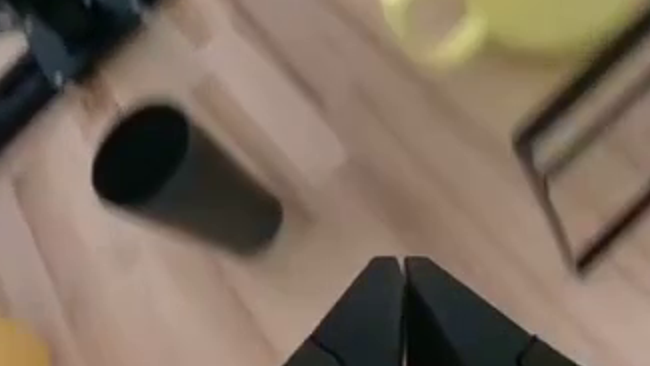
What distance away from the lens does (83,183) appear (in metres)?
0.615

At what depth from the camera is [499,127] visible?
287mm

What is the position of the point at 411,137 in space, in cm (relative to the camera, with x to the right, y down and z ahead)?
(6.4, -3.4, 47.9)

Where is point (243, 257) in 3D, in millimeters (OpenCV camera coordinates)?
(-62, 56, 499)

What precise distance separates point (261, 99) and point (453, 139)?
0.180 metres

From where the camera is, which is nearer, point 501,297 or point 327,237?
point 501,297

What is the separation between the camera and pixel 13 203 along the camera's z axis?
647mm

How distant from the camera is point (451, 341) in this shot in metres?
0.075

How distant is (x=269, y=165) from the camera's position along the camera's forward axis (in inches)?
20.70

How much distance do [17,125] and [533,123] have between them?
23.11 inches

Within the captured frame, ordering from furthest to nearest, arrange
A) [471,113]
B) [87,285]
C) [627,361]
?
[87,285]
[627,361]
[471,113]

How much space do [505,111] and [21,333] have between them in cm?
42.6

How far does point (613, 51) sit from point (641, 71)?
0.024 m

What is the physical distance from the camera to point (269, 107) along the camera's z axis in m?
0.551

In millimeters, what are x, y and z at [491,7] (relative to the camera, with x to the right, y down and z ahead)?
(68, -72, 260)

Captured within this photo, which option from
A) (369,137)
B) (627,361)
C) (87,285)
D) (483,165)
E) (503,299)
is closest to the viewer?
(627,361)

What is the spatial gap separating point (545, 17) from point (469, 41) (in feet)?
0.134

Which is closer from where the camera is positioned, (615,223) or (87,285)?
(615,223)

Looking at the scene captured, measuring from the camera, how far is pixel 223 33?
611mm

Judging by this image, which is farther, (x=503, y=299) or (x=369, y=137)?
(x=369, y=137)

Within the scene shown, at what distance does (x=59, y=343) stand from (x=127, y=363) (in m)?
0.079

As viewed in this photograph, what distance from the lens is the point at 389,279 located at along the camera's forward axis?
3.70 inches

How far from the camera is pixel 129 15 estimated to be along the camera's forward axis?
0.648 meters
